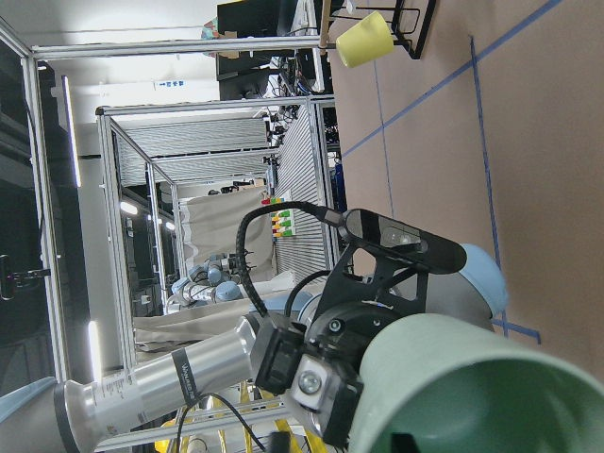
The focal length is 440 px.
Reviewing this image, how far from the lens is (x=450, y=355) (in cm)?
18.9

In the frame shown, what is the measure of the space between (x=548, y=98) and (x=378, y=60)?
1.877ft

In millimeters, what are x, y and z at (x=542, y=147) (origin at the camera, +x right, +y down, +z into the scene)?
(295, -96, 538)

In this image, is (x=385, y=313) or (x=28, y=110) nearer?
(x=385, y=313)

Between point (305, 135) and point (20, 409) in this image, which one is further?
point (305, 135)

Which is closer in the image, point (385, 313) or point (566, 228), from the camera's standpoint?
point (385, 313)

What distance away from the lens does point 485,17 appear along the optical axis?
0.616 meters

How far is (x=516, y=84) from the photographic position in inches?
22.39

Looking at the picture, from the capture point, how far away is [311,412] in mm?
234

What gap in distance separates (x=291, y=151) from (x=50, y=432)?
7.518ft

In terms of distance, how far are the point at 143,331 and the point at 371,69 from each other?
1368mm

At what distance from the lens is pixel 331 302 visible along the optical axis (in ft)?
0.986

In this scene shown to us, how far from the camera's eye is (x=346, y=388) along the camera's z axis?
0.215 meters

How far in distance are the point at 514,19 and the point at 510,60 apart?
0.165 feet

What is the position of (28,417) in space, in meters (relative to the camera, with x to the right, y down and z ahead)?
(-0.316, 0.222, 0.500)

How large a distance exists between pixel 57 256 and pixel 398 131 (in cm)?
100.9

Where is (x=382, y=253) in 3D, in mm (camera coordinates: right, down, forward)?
(57, 20, 310)

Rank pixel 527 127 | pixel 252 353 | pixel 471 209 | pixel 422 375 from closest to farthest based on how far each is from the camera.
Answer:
pixel 422 375 < pixel 252 353 < pixel 527 127 < pixel 471 209

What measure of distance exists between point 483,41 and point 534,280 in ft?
1.130

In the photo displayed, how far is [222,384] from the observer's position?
0.510m

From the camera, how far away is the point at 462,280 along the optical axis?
0.409m

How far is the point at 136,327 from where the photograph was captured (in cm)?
180.8

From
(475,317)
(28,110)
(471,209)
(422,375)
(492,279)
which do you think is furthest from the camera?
(28,110)
